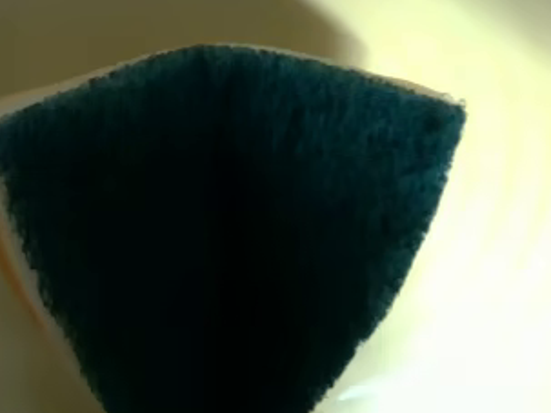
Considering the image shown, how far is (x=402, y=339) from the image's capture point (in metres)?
0.117

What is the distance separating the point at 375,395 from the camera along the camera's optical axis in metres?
0.119

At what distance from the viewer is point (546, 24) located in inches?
4.17

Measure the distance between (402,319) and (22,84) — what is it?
0.082 metres

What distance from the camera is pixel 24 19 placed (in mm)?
95

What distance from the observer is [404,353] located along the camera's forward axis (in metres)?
0.118

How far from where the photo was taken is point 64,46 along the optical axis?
0.316ft

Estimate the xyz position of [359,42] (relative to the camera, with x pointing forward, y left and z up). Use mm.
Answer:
(105, -14, 29)

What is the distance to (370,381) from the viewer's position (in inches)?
4.63

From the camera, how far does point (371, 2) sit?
0.103 m

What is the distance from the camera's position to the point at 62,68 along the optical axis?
96 mm

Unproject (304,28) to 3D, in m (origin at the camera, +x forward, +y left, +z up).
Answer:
(0.102, -0.005, 0.031)

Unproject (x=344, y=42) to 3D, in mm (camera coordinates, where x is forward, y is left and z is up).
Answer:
(104, -12, 29)
